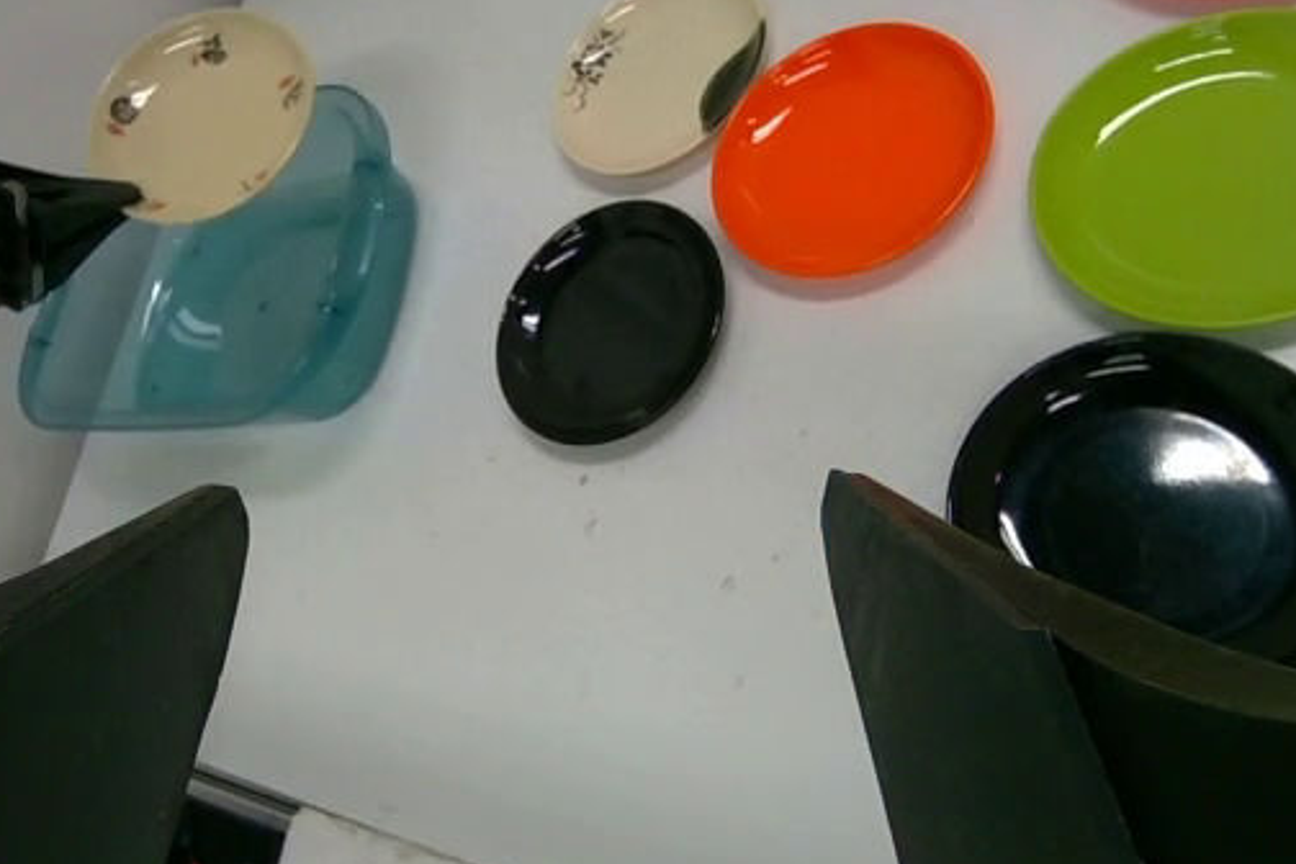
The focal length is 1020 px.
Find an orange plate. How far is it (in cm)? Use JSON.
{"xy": [852, 150], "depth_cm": 53.7}
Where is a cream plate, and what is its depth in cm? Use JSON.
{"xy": [199, 117], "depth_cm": 62.4}
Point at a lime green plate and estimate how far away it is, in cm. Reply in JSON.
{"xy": [1212, 168], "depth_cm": 43.1}
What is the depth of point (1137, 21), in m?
0.48
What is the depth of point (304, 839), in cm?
57.7
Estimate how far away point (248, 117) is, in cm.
61.3
